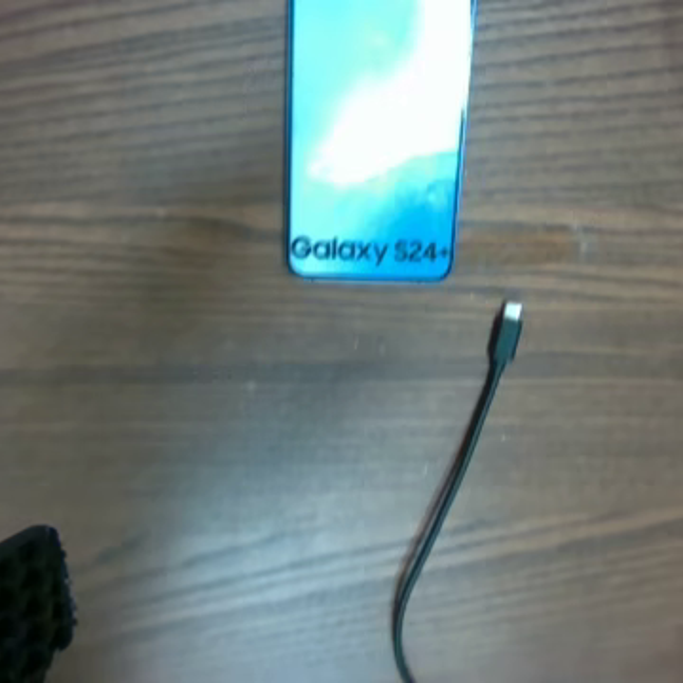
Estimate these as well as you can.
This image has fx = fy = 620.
| the phone near x=378, y=50 approach depth from the fingertips | 20.7 centimetres |
| side shift to align with the phone near x=378, y=50 | right by 0.5 centimetres |
| Fingers up or down in cam image for the phone near x=378, y=50 | up |
